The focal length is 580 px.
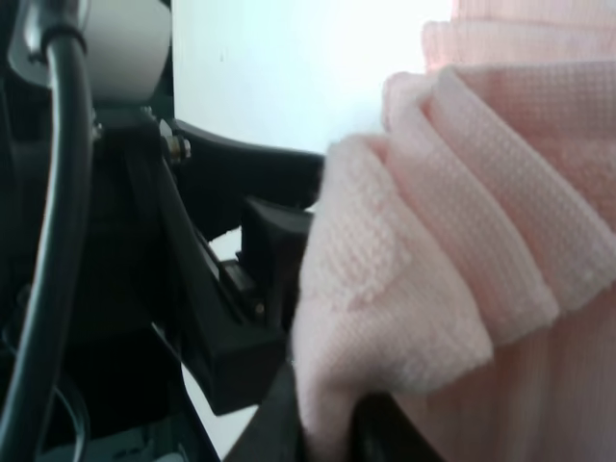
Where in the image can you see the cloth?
[452,249]

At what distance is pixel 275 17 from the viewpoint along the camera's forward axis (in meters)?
0.282

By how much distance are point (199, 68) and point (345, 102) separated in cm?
18.2

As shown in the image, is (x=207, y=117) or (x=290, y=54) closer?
(x=290, y=54)

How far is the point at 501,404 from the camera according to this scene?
0.404 feet

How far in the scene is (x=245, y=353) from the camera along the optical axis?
144 millimetres

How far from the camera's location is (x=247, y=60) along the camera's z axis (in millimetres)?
319

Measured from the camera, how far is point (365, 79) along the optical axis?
0.225m

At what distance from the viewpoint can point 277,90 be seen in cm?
29.2

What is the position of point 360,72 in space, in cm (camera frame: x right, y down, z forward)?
(1.9, -6.2, 22.7)

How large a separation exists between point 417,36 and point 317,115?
0.245 ft

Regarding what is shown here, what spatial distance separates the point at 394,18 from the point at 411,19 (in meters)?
0.010

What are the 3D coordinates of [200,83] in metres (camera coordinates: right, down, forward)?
(-0.073, -0.100, 0.392)

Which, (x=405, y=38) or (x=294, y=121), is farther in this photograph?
(x=294, y=121)

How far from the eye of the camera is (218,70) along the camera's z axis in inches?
14.17

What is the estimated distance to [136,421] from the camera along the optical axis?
4.16 inches

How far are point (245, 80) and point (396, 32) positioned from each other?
13.8 cm

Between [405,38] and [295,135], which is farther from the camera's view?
[295,135]
